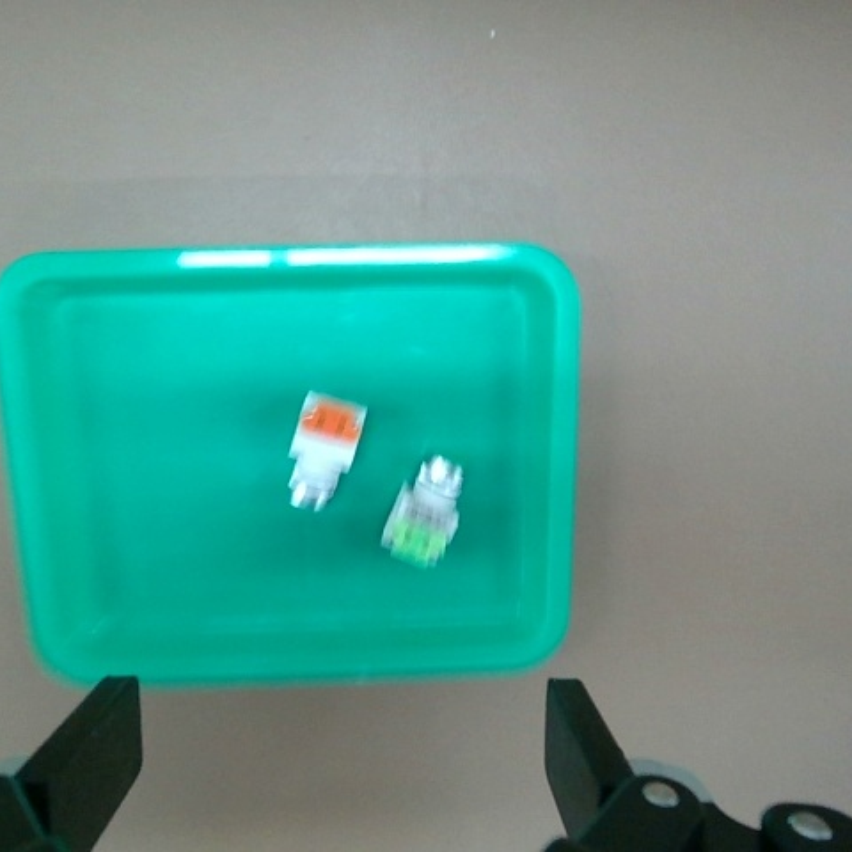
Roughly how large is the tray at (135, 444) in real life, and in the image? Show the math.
Actual span ≈ 33.1 cm
Opposite edges: (5, 471), (575, 459)
Span in the image = √((575 − 5)² + (471 − 459)²) = 570 px
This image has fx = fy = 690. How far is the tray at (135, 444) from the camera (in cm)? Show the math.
Depth = focal length × actual span / span in the image = 690 × 33.1 / 570 = 40.1 cm
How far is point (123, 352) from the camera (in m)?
0.410
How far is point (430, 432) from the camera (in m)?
0.429
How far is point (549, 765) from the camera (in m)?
0.147
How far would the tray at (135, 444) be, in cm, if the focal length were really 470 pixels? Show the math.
Depth = focal length × actual span / span in the image = 470 × 33.1 / 570 = 27.3 cm
